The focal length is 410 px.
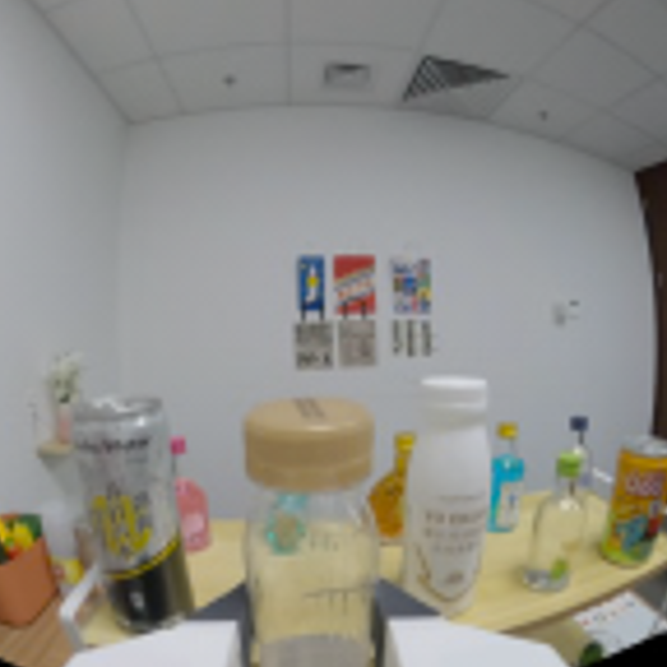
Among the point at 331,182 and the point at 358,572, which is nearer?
the point at 358,572

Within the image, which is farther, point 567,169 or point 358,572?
point 567,169

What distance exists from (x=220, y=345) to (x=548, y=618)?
194.9 cm

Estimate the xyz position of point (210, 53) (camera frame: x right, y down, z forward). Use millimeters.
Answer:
(-524, -1344, 1479)

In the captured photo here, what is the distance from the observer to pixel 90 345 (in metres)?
1.593

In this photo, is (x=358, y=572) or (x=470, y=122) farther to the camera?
(x=470, y=122)

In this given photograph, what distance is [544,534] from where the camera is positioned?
0.214 m

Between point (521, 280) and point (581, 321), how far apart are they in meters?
0.528

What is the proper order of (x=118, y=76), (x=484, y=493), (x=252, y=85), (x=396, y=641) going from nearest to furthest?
(x=396, y=641)
(x=484, y=493)
(x=118, y=76)
(x=252, y=85)

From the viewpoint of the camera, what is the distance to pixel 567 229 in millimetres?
2220

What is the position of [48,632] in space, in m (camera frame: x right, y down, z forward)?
(-0.509, 0.521, 0.430)

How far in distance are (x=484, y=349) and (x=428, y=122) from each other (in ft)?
4.481

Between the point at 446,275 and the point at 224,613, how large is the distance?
2.164 meters

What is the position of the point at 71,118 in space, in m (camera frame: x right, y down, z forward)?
(-1.089, -0.997, 1.288)

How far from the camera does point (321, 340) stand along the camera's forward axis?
2040mm

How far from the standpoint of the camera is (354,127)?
6.827 feet

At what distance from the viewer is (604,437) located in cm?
224.4

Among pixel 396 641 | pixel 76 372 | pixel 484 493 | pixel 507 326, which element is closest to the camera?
pixel 396 641

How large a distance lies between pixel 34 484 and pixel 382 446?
64.97 inches

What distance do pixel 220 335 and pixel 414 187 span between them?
1.313 metres

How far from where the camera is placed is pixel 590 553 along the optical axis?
9.59 inches

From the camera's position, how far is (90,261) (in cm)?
160.6

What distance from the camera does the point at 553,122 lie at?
200.8 centimetres
